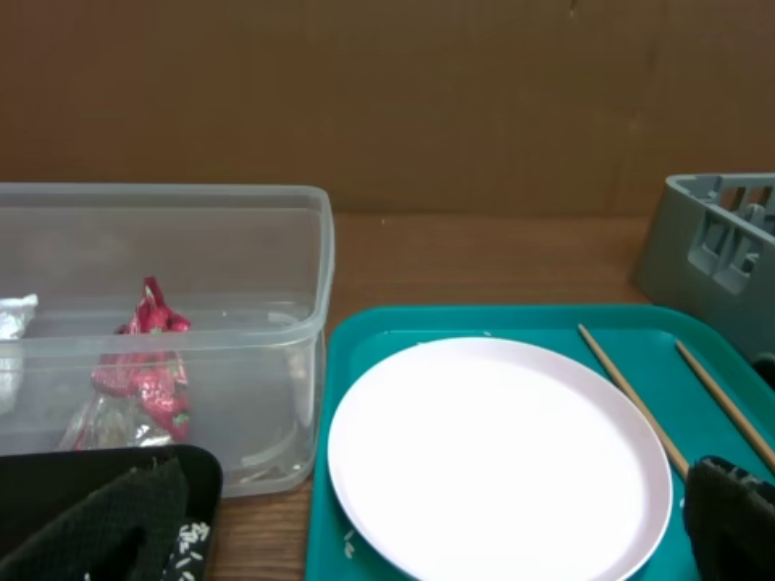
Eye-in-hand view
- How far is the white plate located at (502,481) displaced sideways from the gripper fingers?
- Right by 3.6 cm
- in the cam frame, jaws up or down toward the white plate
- Down
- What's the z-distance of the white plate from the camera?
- About 28.9 cm
